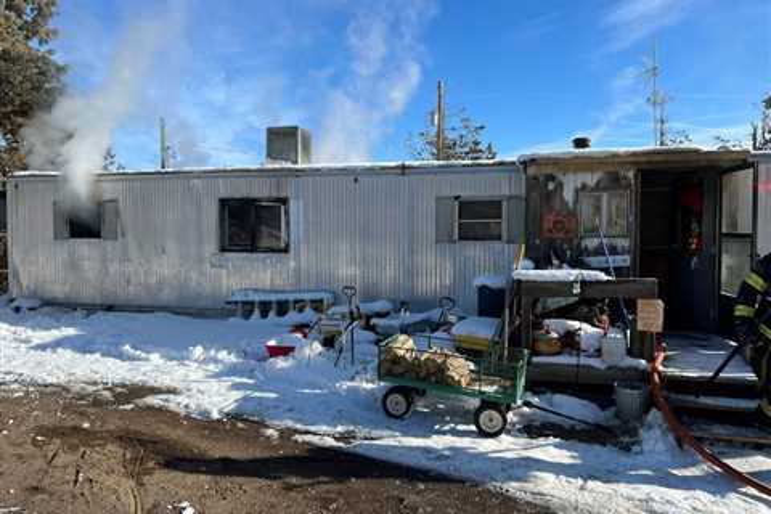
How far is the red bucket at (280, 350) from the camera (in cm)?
761.7
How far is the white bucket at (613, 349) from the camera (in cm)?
617.2
